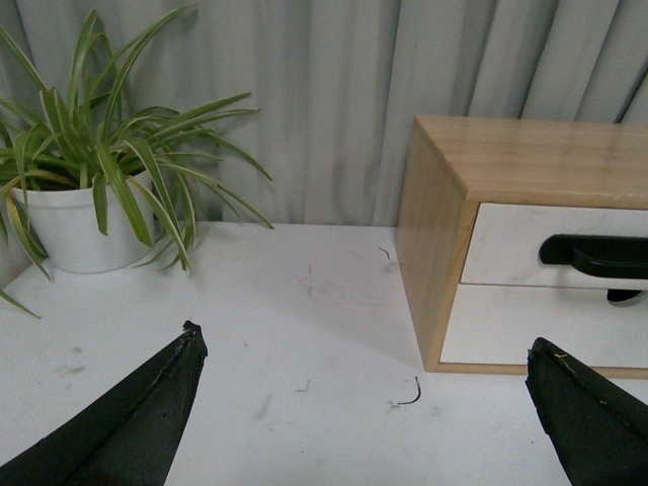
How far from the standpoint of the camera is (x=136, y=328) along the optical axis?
471mm

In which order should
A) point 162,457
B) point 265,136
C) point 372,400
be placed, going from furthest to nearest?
point 265,136
point 372,400
point 162,457

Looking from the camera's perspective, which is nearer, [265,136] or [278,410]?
[278,410]

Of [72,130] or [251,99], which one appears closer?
[72,130]

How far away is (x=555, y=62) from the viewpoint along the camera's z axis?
1.722 feet

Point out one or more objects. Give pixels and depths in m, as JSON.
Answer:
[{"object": "white table", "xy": [303, 295], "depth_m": 0.536}]

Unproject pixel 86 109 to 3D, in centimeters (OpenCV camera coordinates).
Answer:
(-31.3, -18.4, 52.9)

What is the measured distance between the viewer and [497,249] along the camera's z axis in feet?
1.119

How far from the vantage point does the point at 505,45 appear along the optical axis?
52.0 cm

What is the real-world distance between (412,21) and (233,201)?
1.238ft

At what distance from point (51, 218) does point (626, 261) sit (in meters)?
0.603

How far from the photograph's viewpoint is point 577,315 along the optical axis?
0.377m

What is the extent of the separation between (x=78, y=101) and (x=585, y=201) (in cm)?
60.4

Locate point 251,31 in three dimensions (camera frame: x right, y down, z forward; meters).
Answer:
(-0.095, -0.285, 0.527)

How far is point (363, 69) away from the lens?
1.791 ft

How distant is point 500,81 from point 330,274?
354mm

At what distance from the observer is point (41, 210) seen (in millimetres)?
483

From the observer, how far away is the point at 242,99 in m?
0.576
